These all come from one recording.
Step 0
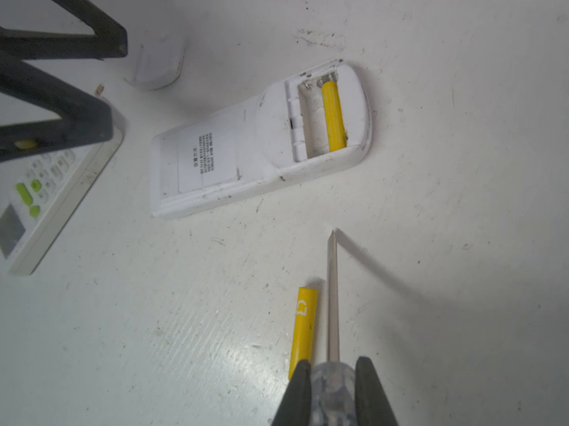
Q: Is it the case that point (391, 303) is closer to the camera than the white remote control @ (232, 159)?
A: Yes.
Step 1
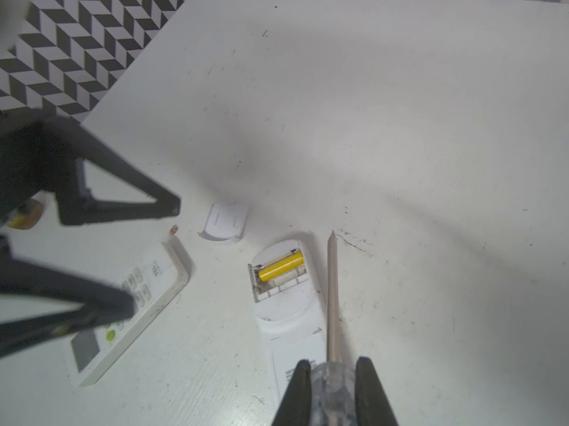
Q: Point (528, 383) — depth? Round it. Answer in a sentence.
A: Point (528, 383) is at a depth of 13 centimetres.
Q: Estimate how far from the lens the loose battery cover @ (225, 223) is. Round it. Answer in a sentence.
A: The camera is separated from the loose battery cover @ (225, 223) by 28 centimetres.
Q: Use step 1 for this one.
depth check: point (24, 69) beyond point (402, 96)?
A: Yes.
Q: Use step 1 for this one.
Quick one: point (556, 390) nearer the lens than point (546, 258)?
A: Yes.
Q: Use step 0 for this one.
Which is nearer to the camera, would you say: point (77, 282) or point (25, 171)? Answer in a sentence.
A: Depth-wise, of point (77, 282) and point (25, 171), the nearer is point (77, 282).
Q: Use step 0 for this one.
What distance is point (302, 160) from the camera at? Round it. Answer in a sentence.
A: The scene depth at point (302, 160) is 15 centimetres.
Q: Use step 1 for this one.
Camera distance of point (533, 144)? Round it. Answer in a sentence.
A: The image puts point (533, 144) at a depth of 19 centimetres.
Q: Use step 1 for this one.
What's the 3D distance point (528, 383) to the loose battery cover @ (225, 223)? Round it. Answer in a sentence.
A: The 3D distance between point (528, 383) and the loose battery cover @ (225, 223) comes to 27 centimetres.
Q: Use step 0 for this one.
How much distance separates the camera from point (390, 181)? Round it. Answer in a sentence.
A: Relative to the camera, point (390, 181) sits at a depth of 13 centimetres.
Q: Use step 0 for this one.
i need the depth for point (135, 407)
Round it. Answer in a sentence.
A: In camera coordinates, point (135, 407) has a depth of 17 centimetres.
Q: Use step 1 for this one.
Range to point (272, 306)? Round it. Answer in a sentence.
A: Looking through the camera, point (272, 306) is about 21 centimetres away.
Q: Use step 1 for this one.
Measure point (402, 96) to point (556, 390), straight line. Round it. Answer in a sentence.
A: The distance separating point (402, 96) and point (556, 390) is roughly 25 centimetres.
